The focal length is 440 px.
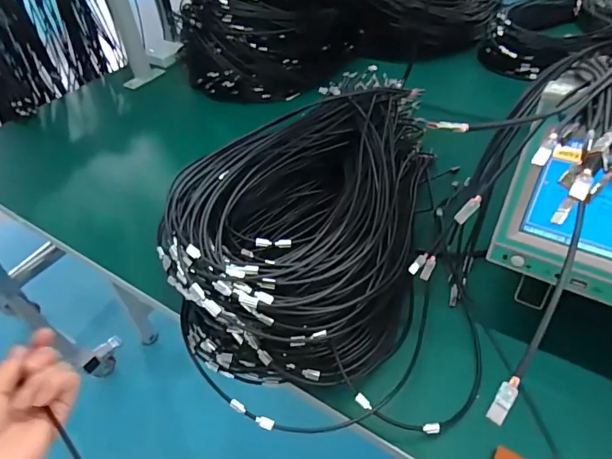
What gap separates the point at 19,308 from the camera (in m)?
1.224

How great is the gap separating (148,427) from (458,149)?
3.303ft

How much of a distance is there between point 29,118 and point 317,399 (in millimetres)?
817

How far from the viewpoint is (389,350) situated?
478 millimetres

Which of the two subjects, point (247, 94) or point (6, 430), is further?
point (247, 94)

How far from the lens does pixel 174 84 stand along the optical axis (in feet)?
3.140

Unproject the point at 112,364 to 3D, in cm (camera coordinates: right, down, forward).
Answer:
(-56.7, 39.6, 129.0)

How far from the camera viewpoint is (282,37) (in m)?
0.846

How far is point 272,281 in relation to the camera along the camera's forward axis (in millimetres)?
396

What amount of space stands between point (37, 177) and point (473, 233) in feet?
2.331

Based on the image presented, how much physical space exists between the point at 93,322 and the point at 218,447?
21.76 inches

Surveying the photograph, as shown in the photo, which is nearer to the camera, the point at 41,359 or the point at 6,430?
the point at 6,430

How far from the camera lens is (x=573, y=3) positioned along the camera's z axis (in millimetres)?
1095

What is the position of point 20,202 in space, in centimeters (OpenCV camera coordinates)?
(-46.1, -4.3, 70.8)

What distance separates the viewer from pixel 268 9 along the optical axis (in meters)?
0.796

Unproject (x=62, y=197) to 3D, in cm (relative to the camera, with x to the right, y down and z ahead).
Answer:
(-40.6, -5.3, 73.3)

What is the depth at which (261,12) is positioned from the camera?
0.788 m

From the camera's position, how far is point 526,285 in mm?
504

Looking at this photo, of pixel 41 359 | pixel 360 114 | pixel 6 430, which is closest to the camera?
pixel 6 430

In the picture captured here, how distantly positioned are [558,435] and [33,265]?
49.30 inches

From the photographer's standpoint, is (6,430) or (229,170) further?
(229,170)

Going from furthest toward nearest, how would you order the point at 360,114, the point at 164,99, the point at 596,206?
the point at 164,99, the point at 360,114, the point at 596,206

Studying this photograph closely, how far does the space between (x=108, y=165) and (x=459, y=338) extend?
2.127 ft
